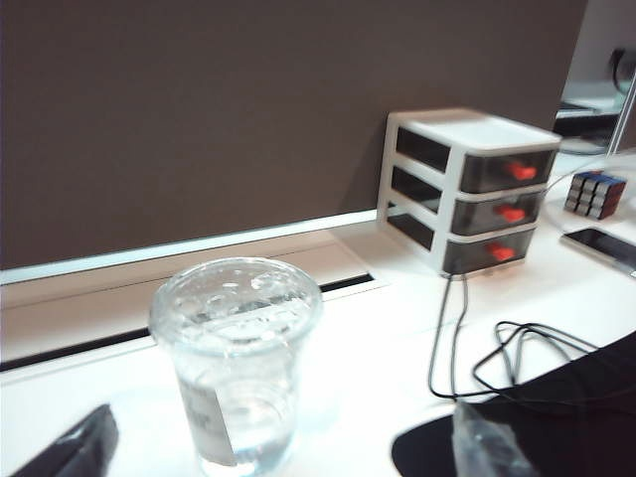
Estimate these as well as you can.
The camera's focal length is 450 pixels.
Input: If you measured straight from the spot at <431, 97> to the cup at <237, 359> with a ruler, what would you get? In centimetres, please. A rough figure will do. Return JSON.
Output: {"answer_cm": 49}
Input: If you measured straight from the spot at <573, 283> to the spot at <596, 340> with a ruler, what would you get? In centimetres, please. A rough figure will do. Return JSON.
Output: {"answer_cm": 11}
Input: If you measured straight from the spot at <288, 235> to the spot at <296, 158> with a ruler, what would you get? In centimetres, please. A rough figure will do. Return JSON.
Output: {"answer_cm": 11}
Input: If you measured straight from the spot at <336, 202> to the spot at <356, 115> with a ruler, what would you get? In centimetres, please. A rough figure will do. Return JSON.
Output: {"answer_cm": 12}
